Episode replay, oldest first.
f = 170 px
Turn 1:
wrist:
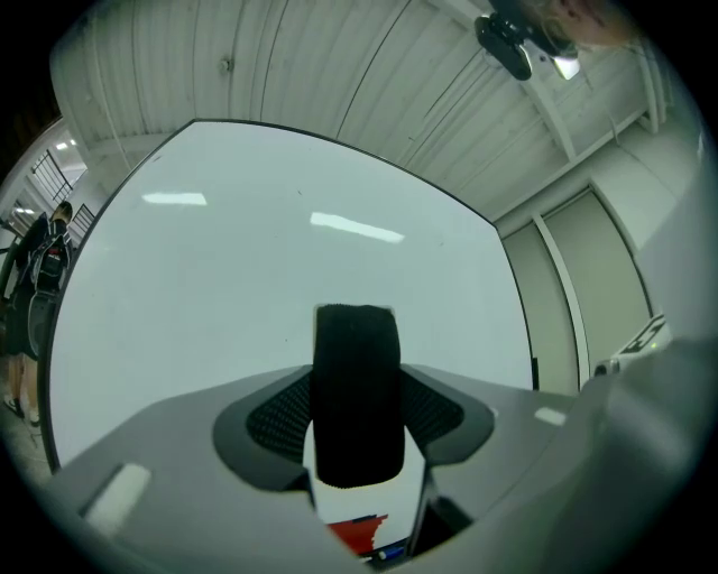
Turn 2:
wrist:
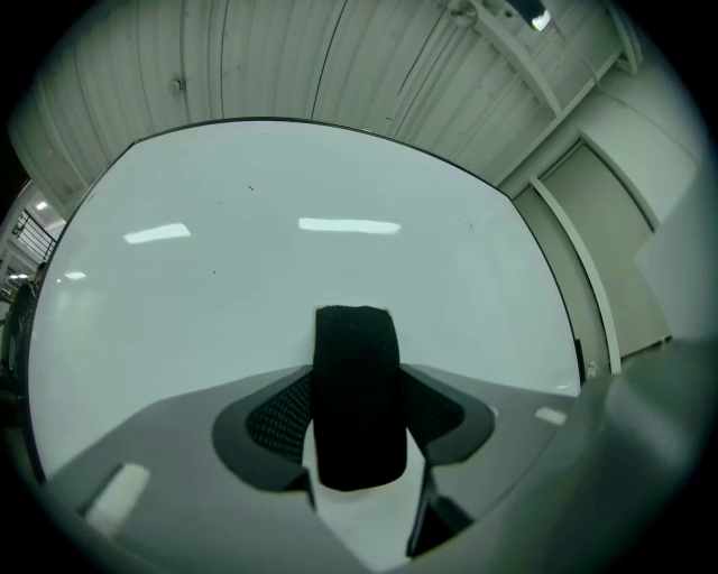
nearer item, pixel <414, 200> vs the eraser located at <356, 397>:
The eraser located at <356, 397>.
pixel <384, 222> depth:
18cm.
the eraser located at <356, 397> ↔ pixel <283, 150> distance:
29cm.
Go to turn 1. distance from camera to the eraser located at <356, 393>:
8cm.
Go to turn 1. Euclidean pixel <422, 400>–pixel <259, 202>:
30cm.
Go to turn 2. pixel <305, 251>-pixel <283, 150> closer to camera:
Pixel <305, 251>.
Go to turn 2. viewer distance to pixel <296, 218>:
15cm.
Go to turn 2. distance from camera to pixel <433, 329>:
14cm.
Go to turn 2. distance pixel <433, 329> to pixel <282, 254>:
15cm.
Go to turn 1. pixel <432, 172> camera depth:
136cm.
